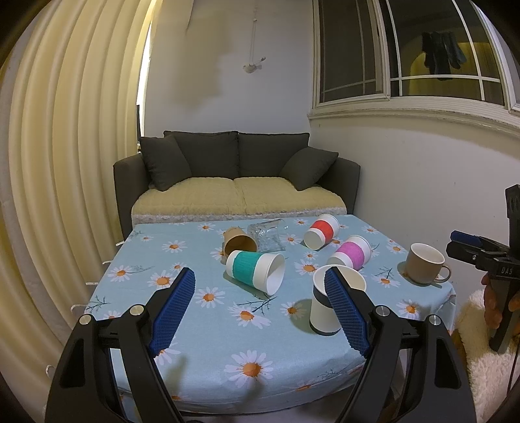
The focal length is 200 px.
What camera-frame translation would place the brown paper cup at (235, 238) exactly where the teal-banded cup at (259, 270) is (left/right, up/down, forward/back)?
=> 0.050 m right / 0.042 m down / 0.098 m back.
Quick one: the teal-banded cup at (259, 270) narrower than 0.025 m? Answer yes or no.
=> No.
